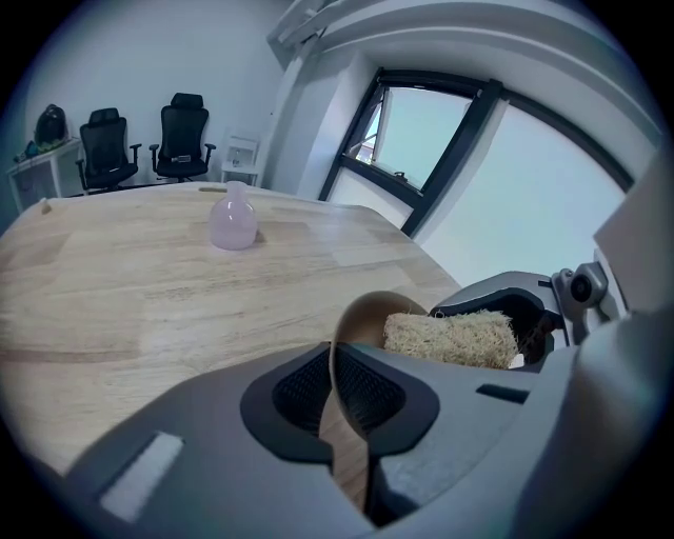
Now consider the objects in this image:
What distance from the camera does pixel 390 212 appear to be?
1059mm

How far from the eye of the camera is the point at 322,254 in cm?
30.5

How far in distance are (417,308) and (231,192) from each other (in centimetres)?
26.8

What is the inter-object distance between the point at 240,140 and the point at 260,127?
0.282 meters

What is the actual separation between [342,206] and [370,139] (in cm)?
118.3

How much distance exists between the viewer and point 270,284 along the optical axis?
0.204 m

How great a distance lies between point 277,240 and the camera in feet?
0.920

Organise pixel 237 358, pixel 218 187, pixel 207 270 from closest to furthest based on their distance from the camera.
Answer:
pixel 237 358 < pixel 207 270 < pixel 218 187

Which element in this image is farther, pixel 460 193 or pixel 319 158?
pixel 319 158

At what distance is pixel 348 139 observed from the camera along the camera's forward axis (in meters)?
1.179

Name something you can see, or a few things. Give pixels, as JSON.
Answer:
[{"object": "sponge", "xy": [452, 339]}]

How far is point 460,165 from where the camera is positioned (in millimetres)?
641

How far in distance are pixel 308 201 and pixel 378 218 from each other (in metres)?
0.351

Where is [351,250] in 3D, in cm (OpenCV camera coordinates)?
(3.5, -3.9, 36.7)

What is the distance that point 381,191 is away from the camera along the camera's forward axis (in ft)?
3.558

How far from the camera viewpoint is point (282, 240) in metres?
0.288

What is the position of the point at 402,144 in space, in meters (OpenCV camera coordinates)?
(0.540, -0.994, 1.053)

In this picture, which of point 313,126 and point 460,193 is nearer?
point 460,193
